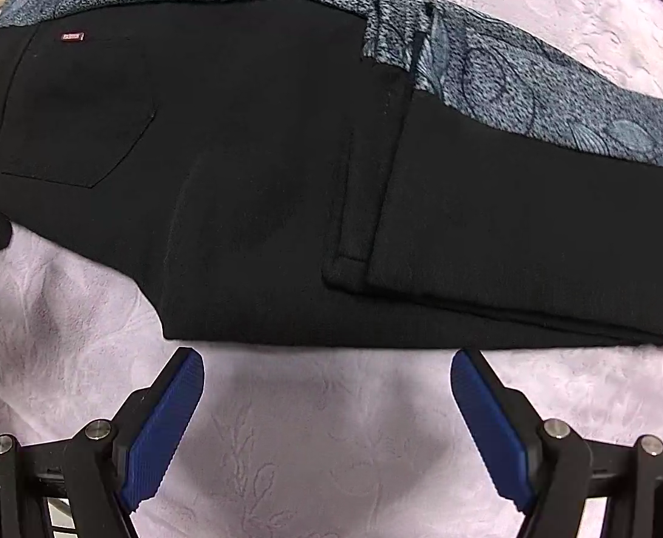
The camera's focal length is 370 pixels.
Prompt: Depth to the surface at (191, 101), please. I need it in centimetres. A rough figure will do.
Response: 18 centimetres

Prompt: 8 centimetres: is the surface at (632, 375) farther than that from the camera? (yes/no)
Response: Yes

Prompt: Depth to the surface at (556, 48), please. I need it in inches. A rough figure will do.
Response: 7 inches

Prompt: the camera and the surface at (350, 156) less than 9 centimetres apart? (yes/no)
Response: No

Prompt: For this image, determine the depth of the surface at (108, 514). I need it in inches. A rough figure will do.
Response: 2 inches

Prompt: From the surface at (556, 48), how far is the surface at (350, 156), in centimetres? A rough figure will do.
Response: 16 centimetres

